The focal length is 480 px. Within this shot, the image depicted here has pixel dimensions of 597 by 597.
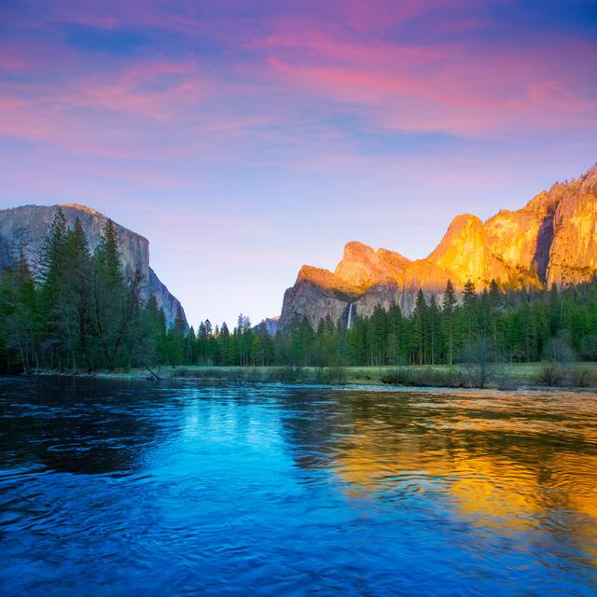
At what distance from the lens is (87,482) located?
39.4 feet

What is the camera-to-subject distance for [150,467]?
1379 centimetres

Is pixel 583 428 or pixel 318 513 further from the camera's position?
pixel 583 428

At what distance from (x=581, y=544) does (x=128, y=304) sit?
69.2 m

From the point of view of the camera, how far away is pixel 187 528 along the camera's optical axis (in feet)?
29.5

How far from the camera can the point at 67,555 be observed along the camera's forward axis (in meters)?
7.66

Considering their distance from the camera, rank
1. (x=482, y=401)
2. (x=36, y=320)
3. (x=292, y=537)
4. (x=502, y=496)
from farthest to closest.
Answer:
1. (x=36, y=320)
2. (x=482, y=401)
3. (x=502, y=496)
4. (x=292, y=537)

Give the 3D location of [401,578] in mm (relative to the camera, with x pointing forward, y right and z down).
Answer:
(7105, 1516, 4122)

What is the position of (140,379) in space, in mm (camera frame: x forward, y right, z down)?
(60969, -19950, 10181)

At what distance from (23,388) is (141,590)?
4124 cm

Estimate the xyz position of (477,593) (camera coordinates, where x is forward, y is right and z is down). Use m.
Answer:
(6.65, 2.46, 4.06)

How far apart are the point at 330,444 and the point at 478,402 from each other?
21346mm

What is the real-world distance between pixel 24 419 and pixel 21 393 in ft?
54.7

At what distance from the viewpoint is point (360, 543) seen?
841 centimetres

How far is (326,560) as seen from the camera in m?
7.70

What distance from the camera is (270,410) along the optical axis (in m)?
28.5

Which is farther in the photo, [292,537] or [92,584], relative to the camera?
[292,537]

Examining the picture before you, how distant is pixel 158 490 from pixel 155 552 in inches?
152

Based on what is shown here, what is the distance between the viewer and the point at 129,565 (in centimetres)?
736

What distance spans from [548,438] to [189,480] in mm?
14346

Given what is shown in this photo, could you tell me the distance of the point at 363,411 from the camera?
2833cm

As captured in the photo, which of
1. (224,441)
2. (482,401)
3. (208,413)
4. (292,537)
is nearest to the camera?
(292,537)

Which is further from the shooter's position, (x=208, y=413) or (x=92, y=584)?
(x=208, y=413)
